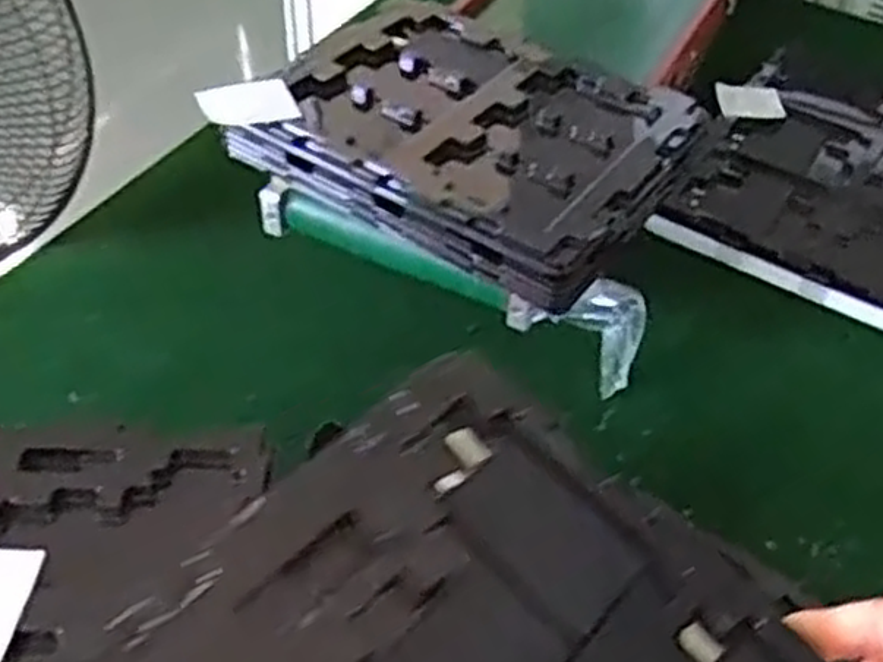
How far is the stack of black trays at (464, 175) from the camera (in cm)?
76.4
